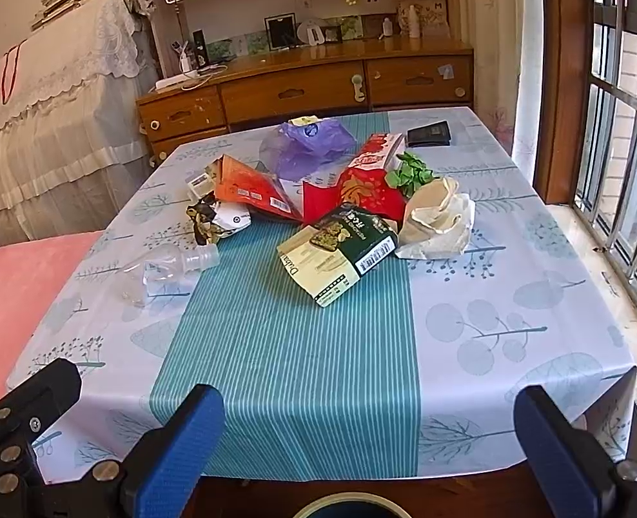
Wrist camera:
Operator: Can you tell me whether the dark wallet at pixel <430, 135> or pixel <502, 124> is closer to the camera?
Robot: the dark wallet at pixel <430, 135>
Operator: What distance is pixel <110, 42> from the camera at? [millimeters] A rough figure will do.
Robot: 1253 millimeters
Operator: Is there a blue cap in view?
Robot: nope
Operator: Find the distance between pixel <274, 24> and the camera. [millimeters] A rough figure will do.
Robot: 1481 millimeters
